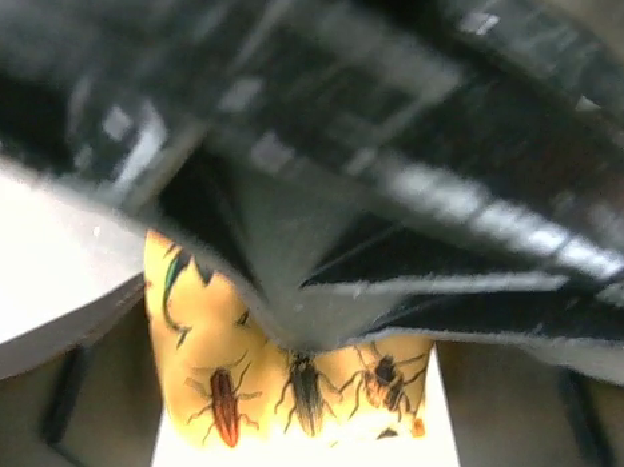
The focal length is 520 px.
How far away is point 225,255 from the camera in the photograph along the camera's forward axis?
67mm

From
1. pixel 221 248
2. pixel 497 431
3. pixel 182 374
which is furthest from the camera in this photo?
pixel 182 374

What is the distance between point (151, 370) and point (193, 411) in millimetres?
13

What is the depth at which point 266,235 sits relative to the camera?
0.227 ft

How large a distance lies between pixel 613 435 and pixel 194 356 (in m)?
0.080

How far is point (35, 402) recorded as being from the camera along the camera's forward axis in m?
0.067

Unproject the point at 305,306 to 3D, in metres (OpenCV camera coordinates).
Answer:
(-0.001, 0.011, 0.081)

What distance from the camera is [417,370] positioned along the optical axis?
0.392 ft

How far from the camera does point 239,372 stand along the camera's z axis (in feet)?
0.377

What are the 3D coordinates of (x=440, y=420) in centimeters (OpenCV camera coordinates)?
(4.1, 6.1, 17.3)

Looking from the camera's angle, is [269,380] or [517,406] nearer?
[517,406]

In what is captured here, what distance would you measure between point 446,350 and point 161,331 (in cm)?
6.5

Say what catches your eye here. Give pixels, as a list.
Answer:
- tie (254, 379)

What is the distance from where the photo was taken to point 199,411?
4.57 inches

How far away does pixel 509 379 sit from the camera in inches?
3.39

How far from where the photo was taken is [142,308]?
109mm

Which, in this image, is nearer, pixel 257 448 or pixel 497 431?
pixel 497 431
